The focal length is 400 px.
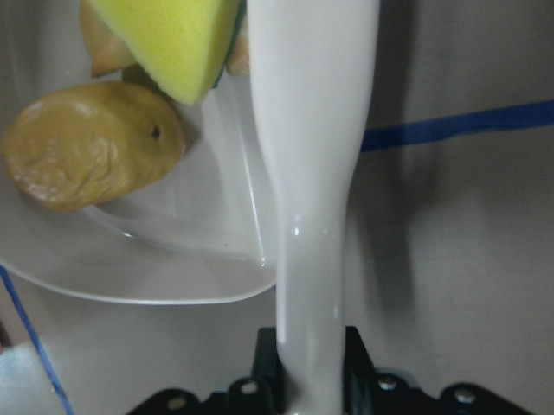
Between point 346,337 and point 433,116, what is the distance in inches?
3.80

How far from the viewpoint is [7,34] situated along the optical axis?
219 millimetres

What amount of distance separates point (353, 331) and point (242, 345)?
11.9 cm

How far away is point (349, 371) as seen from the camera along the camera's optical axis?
5.24 inches

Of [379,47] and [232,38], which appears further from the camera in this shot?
[379,47]

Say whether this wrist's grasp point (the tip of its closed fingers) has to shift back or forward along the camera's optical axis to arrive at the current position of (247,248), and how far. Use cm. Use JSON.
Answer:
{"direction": "forward", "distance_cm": 6.1}

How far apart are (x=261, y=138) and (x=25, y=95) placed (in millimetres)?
168

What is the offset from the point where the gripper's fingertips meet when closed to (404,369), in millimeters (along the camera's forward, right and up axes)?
(58, 56, -30)

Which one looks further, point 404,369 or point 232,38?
point 404,369

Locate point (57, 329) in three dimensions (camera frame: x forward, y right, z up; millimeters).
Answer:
(310, -175, -98)

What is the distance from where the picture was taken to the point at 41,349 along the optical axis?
0.328m

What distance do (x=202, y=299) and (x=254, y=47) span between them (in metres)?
0.129

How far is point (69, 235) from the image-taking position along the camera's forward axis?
9.05 inches

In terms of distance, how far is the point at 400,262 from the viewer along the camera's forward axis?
0.644ft

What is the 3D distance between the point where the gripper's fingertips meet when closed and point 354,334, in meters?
0.023

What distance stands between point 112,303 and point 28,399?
0.181 metres

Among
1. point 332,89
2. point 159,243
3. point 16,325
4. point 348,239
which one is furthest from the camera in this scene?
point 16,325

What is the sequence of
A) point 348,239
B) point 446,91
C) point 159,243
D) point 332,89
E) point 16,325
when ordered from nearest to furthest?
point 332,89, point 446,91, point 348,239, point 159,243, point 16,325

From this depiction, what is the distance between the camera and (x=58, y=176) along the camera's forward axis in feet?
0.610

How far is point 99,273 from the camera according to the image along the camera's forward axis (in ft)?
0.719

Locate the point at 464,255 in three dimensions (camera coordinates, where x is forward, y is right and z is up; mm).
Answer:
(184, 84, -23)

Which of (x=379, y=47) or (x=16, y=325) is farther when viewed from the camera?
(x=16, y=325)

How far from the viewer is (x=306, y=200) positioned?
0.140 meters

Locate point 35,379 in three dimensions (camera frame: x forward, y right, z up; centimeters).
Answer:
(34.7, -21.5, -15.4)

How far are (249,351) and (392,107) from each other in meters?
0.170

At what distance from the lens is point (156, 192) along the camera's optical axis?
0.228 meters

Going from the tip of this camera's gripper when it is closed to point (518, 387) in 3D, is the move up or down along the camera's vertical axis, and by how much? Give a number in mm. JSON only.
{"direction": "down", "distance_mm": 32}
